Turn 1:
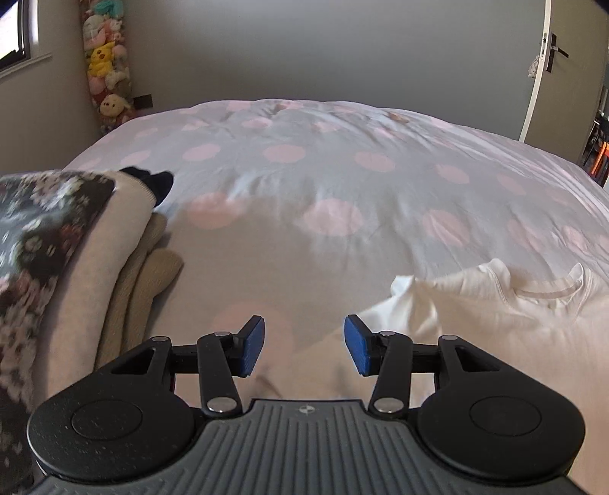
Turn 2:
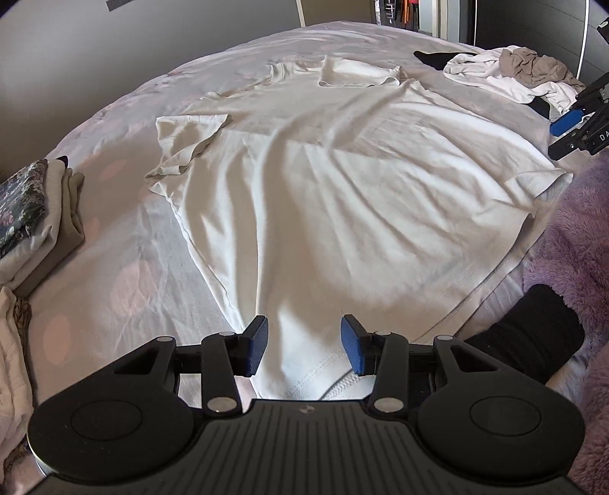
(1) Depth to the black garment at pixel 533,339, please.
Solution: About 16.1 cm
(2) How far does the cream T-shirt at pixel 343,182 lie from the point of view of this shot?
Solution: About 32.0 cm
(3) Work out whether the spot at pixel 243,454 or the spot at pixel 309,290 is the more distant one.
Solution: The spot at pixel 309,290
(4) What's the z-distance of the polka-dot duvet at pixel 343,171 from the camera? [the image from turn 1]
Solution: About 41.9 cm
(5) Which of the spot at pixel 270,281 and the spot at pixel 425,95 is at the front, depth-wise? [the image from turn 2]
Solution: The spot at pixel 270,281
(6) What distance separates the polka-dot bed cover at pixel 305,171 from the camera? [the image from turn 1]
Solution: About 41.4 cm
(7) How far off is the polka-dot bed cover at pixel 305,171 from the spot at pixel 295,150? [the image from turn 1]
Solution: About 8.2 cm
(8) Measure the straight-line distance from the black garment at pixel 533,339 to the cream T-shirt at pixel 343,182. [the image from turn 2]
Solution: About 25.6 cm
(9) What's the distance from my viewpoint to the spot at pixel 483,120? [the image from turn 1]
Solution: About 126.7 cm
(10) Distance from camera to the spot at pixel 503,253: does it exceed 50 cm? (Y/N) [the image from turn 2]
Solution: N
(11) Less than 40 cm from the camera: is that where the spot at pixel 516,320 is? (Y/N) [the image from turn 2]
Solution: Y
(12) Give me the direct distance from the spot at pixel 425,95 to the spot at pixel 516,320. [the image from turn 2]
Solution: About 43.7 cm
